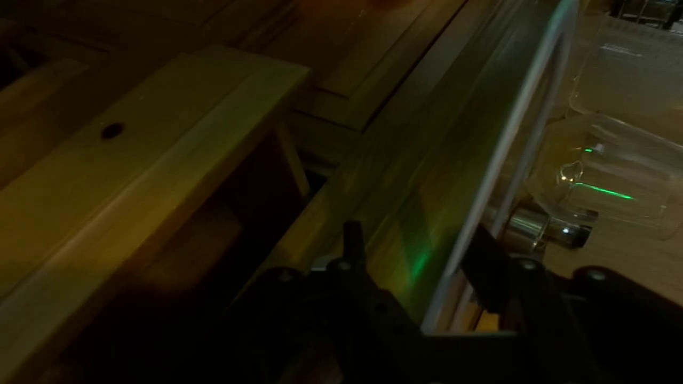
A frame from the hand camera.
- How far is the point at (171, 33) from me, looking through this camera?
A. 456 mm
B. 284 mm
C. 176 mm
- A
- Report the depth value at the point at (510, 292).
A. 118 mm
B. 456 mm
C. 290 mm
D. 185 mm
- A
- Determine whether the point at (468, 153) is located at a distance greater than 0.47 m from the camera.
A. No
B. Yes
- A
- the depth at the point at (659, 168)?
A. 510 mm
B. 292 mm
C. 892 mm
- B
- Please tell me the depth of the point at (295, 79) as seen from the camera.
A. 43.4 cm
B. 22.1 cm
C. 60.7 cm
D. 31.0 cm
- B
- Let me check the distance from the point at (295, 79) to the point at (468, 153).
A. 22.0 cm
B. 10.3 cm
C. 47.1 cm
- B
